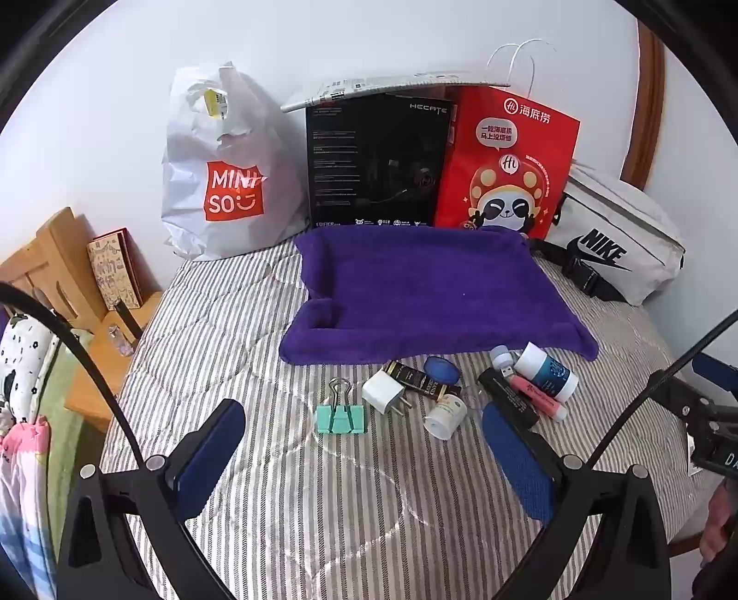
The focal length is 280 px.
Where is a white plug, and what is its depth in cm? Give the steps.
Location: (383, 392)
Edges: (376, 409), (398, 382)
Size in pixels = sqrt((398 - 376)^2 + (409 - 382)^2) = 35 px
Real size ≈ 3.0 cm
Distance = focal length * real size / size in pixels = 280 * 3.0 / 35 = 24.0 cm
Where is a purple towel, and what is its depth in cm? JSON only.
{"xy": [390, 292], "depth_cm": 35.6}
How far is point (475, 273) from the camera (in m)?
0.39
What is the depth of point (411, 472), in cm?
21.3
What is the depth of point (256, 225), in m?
0.37
